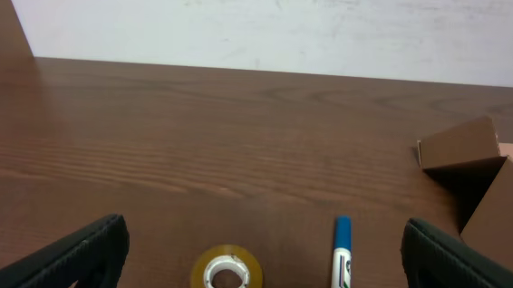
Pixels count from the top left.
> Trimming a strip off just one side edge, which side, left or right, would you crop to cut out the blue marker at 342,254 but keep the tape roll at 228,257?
Right
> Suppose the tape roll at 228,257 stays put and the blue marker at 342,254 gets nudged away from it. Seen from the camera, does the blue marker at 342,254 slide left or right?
Right
